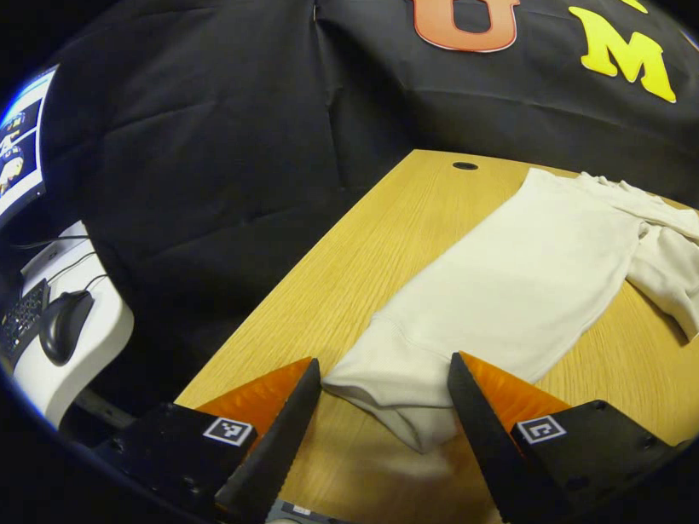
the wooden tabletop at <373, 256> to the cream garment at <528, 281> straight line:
13 centimeters.
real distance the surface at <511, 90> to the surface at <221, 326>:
104 centimeters.
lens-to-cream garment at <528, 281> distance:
18 centimeters.
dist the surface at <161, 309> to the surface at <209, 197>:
34 centimeters.
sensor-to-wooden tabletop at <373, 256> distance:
24 centimeters.
